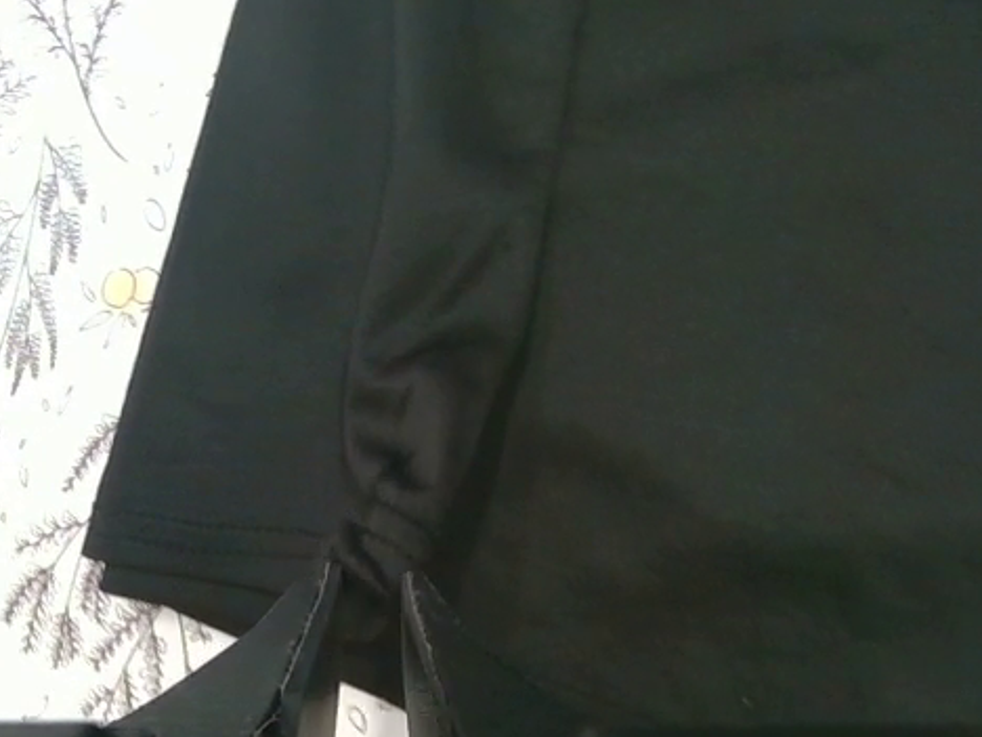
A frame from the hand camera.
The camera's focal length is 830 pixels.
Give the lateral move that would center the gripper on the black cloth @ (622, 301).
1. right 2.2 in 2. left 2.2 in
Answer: 1.
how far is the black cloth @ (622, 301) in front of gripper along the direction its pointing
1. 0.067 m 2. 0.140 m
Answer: 1.
